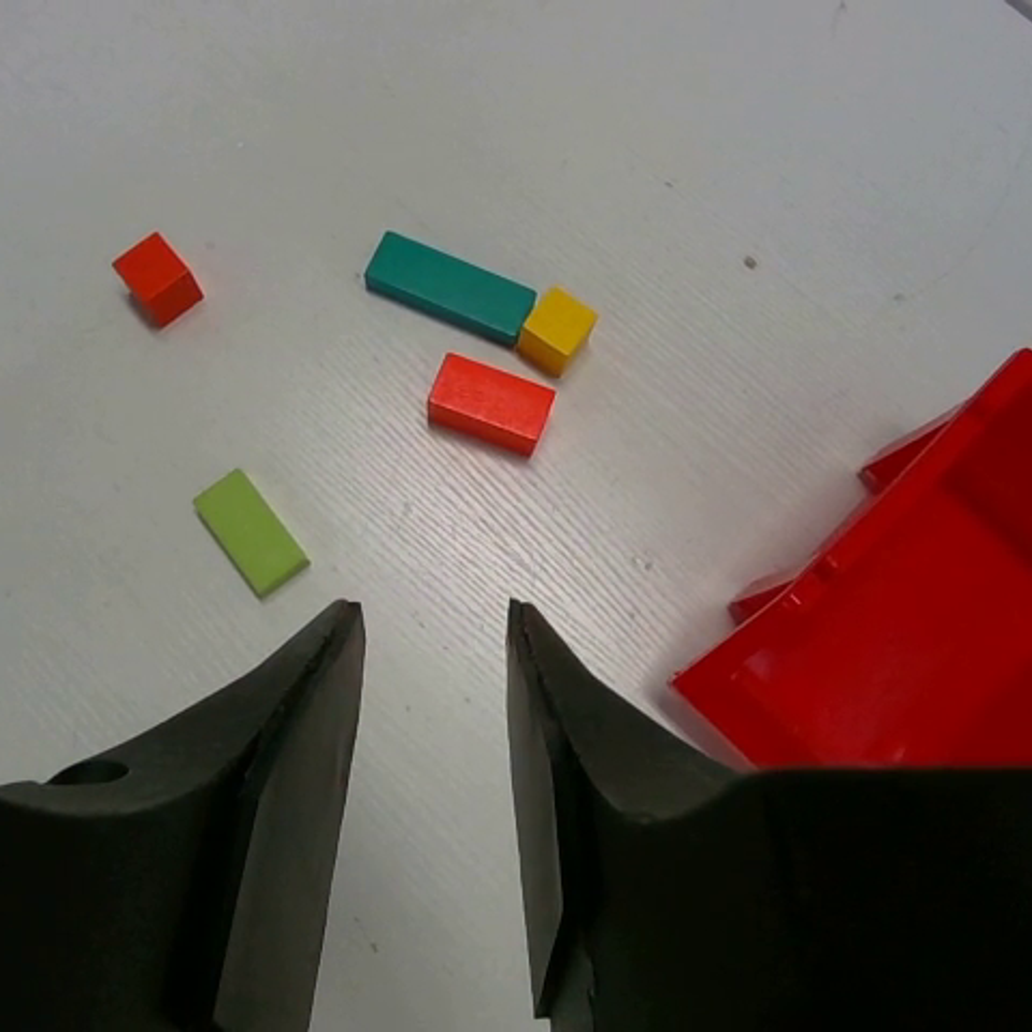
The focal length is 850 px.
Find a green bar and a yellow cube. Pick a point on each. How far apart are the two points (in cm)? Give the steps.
Green bar: at (413, 274), depth ~ 38.1 cm
Yellow cube: at (557, 332), depth ~ 36.4 cm
Offset in the image plane ~ 7.0 cm
Depth offset = 38.1 - 36.4 = 1.7 cm
Distance = sqrt(offset in the image plane**2 + depth offset**2) = sqrt(7.0**2 + 1.7**2) = 7.2 cm
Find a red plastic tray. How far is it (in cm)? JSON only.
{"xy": [972, 622], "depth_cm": 36.6}
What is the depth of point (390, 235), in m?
0.385
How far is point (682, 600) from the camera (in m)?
0.365
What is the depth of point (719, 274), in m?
0.399
